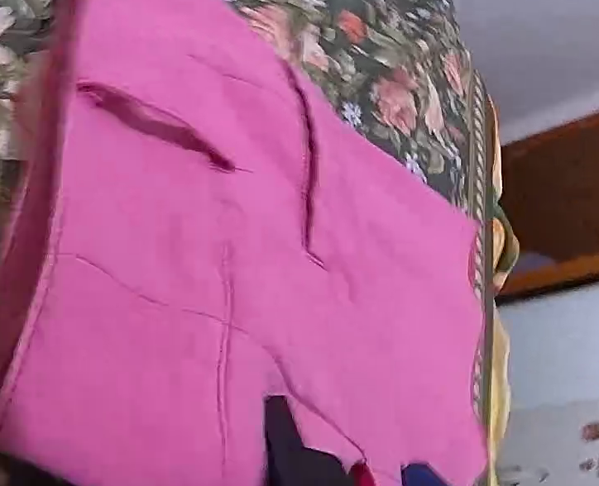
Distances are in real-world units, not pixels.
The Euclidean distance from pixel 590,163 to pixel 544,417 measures 61.6 inches.
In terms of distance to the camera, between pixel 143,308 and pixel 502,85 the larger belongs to pixel 502,85.
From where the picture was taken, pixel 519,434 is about 42.6 inches away.
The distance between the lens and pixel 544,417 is 42.2 inches.
